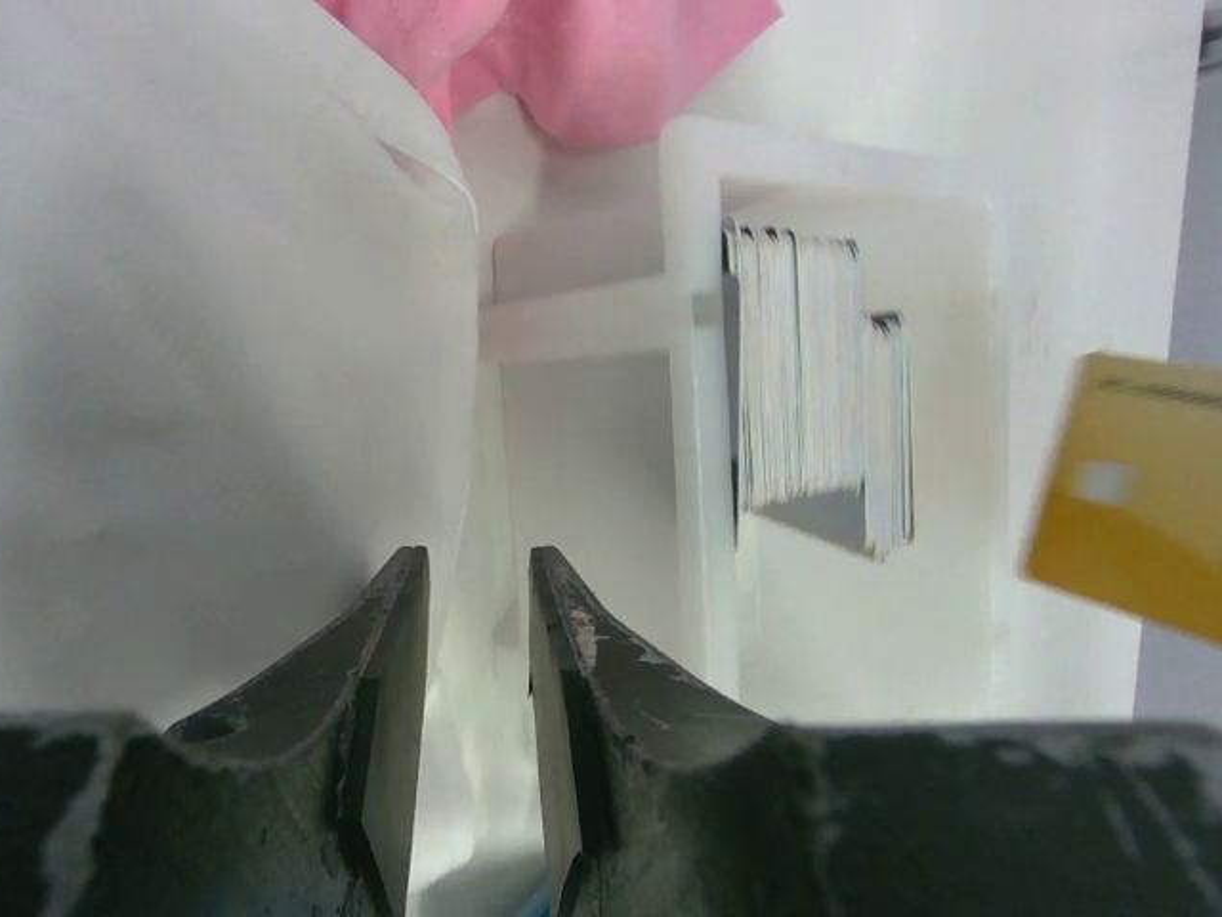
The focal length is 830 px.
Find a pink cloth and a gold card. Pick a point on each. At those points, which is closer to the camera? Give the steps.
Pink cloth: pixel (608, 62), depth ≈ 19.3 cm
Gold card: pixel (1158, 539), depth ≈ 16.6 cm
Compare the depths: 16.6 < 19.3
Answer: gold card
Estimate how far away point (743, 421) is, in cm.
15.8
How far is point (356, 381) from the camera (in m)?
0.15
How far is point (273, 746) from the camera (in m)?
0.07
